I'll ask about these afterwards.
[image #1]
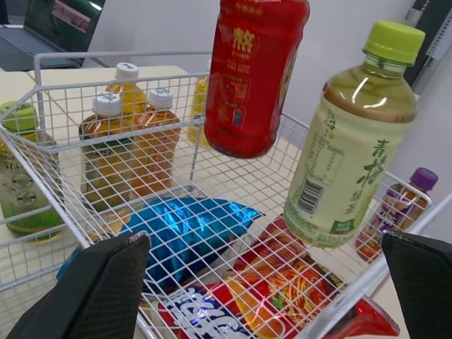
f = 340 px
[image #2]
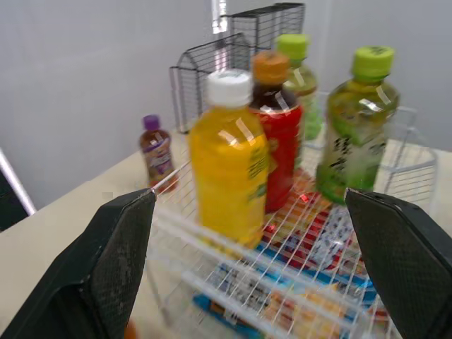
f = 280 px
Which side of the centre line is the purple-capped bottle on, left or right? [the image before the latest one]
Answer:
right
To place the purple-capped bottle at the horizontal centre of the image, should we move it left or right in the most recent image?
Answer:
right
